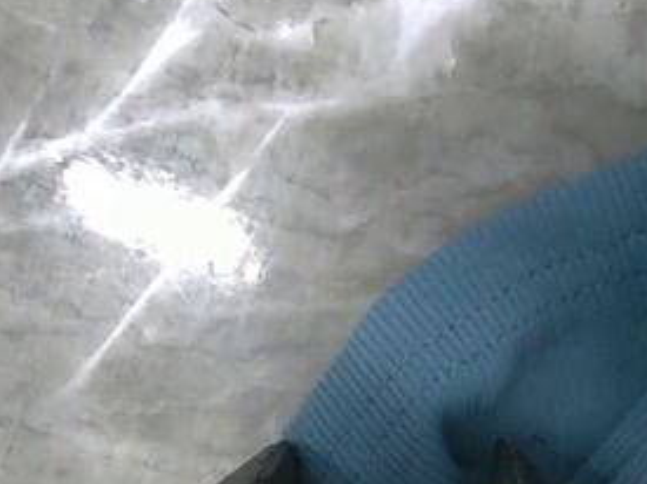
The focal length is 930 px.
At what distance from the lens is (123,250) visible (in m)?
0.148

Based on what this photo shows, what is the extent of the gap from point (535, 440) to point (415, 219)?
39 mm

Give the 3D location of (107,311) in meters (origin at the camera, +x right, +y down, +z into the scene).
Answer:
(-0.034, 0.011, 0.150)

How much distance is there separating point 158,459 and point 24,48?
6.7 centimetres

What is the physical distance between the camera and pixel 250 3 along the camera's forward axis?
13.7 cm

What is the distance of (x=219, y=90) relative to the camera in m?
0.140

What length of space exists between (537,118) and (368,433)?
0.174 ft

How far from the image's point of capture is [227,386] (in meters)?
0.151

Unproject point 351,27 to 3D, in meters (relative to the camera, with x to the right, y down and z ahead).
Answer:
(0.004, -0.030, 0.136)

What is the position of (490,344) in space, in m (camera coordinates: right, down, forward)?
(0.025, 0.015, 0.135)

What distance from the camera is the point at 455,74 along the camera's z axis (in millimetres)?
135

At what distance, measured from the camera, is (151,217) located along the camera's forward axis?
0.479ft

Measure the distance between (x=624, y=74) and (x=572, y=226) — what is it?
2.3cm

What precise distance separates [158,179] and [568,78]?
0.062 metres

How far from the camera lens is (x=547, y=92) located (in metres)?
0.134

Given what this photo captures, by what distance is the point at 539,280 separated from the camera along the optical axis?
134mm

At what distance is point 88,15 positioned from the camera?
0.141 meters
